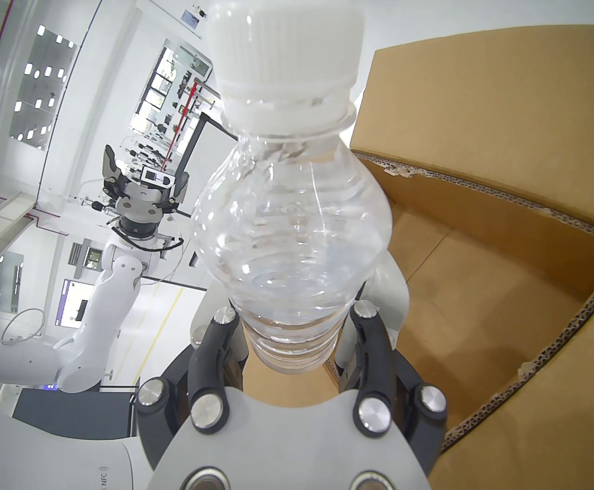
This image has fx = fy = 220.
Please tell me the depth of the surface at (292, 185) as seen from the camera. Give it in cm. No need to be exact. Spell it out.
Seven centimetres.

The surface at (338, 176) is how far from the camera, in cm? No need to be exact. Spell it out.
Seven centimetres.

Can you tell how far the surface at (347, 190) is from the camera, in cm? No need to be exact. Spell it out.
Seven centimetres.

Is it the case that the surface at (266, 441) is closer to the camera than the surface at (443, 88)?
Yes.

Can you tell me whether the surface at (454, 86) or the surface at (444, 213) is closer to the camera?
The surface at (454, 86).

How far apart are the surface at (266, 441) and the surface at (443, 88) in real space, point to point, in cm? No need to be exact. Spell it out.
Twenty-nine centimetres.

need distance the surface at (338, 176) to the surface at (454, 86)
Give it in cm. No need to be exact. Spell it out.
Twenty-two centimetres.

